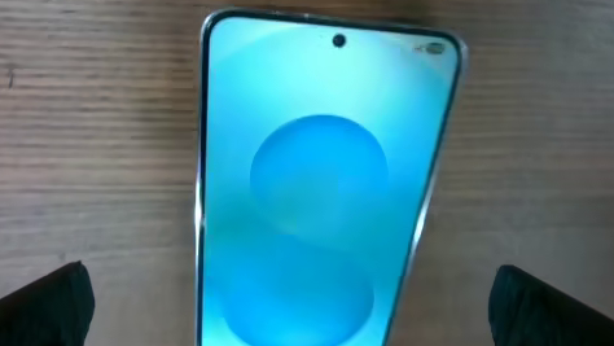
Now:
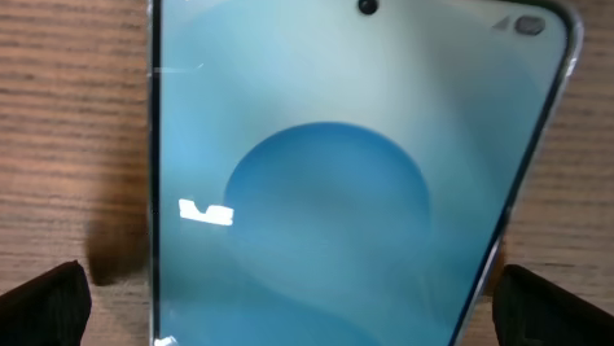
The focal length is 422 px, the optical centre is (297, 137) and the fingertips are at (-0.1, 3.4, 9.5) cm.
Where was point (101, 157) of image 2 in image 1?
[156, 152]
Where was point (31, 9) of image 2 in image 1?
[109, 52]
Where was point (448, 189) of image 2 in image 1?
[396, 154]
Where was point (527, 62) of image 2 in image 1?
[436, 71]
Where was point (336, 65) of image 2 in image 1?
[321, 79]
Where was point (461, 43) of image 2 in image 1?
[396, 61]
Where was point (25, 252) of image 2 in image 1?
[96, 228]
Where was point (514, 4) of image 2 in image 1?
[425, 36]
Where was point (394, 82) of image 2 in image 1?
[358, 87]
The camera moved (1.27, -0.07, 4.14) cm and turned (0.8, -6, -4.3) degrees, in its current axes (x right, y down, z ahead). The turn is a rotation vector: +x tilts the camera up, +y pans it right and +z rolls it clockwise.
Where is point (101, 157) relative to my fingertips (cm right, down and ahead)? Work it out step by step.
In image 1: (156, 152)
Lens distortion: small
Without the rotation = (156, 152) rotated by (-0.8, 6, 4.3) degrees = (203, 149)
Shift in x = 203 - 101 = 102 px
Pixels from centre = 203 - 297 = -94 px
Depth = (focal length * move right - pixels from centre * move ahead) / shift = (422 * 1.27 - (-94) * 4.14) / 102 = (535.94 - (-389.16)) / 102 = 925.1 / 102 = 9.1 cm
Right of the camera = (x - centre x) * depth / focal length = (101 - 297) * 9.1 / 422 = -4.2 cm
Down from the camera = (y - centre y) * depth / focal length = (157 - 137) * 9.1 / 422 = 0.4 cm
From the fingertips = (right, down, depth) - fingertips = (-4.2, 0.4, 9.1) - (-0.1, 3.4, 9.5) = (-4.1, -3.0, -0.4) cm
Between the fingers? no
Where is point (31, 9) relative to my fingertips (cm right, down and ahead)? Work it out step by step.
In image 1: (109, 52)
Lens distortion: small
Without the rotation = (109, 52) rotated by (-0.8, 6, 4.3) degrees = (166, 50)
Shift in x = 166 - 31 = 135 px
Pixels from centre = 166 - 297 = -131 px
Depth = (focal length * move right - pixels from centre * move ahead) / shift = (422 * 1.27 - (-131) * 4.14) / 135 = (535.94 - (-542.34)) / 135 = 1078.28 / 135 = 8.0 cm
Right of the camera = (x - centre x) * depth / focal length = (31 - 297) * 8.0 / 422 = -5.0 cm
Down from the camera = (y - centre y) * depth / focal length = (9 - 137) * 8.0 / 422 = -2.4 cm
From the fingertips = (right, down, depth) - fingertips = (-5.0, -2.4, 8.0) - (-0.1, 3.4, 9.5) = (-4.9, -5.8, -1.5) cm
Between the fingers? no
